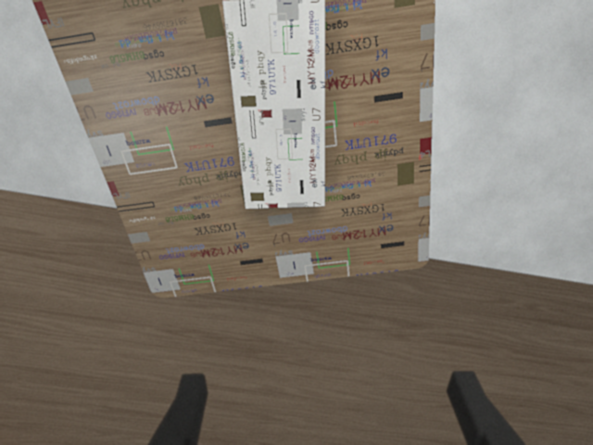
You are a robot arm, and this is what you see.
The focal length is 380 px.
> Say the depth of the box at column 279, row 99.
Depth: 0.35 m.
> Say how far the spot at column 446, row 423 is from the box at column 279, row 99.
Around 2.32 m, point to point.
> Depth of the spot at column 287, row 192 from the viewer?
0.40 m or so.
> Please report the distance between the lens and the spot at column 446, row 423.
Roughly 2.12 m.
> Please verify whether the lens is less than 4 m from the spot at column 30, row 431. True or false?
true
> Quick one: depth of the spot at column 424, row 360?
1.88 m or so.
> How far back from the lens is the spot at column 321, row 284?
Approximately 1.66 m.
